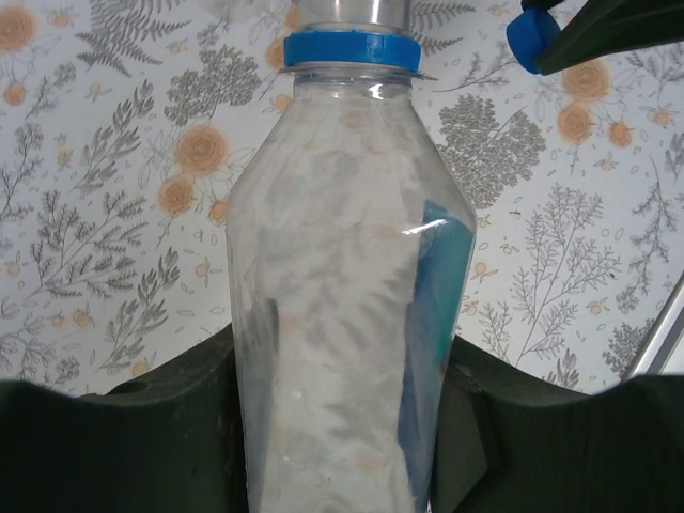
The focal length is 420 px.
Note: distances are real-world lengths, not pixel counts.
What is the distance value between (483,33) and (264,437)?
375 millimetres

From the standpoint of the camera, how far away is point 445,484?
86 mm

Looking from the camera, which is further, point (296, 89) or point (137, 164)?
point (137, 164)

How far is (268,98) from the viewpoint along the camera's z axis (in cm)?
34.5

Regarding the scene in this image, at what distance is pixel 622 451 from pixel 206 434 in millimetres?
62

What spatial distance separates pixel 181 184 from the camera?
0.337 metres

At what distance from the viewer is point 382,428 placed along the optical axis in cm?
8.7

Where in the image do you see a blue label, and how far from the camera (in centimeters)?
[438, 321], 8.7 centimeters

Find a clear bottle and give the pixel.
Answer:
(342,246)

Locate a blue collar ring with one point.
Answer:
(347, 51)

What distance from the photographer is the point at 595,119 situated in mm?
345

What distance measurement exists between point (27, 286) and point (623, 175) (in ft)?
1.605

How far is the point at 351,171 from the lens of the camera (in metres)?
0.079

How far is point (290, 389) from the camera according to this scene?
8.5 cm

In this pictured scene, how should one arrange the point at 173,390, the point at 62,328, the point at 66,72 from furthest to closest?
the point at 66,72, the point at 62,328, the point at 173,390

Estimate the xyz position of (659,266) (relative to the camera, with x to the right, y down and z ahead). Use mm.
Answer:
(259, 7, 333)

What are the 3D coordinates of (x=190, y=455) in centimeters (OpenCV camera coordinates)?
(-2.3, 3.1, 6.5)

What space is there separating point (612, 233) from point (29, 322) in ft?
1.541

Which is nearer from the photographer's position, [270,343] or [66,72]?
[270,343]

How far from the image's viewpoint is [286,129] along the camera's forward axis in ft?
0.283
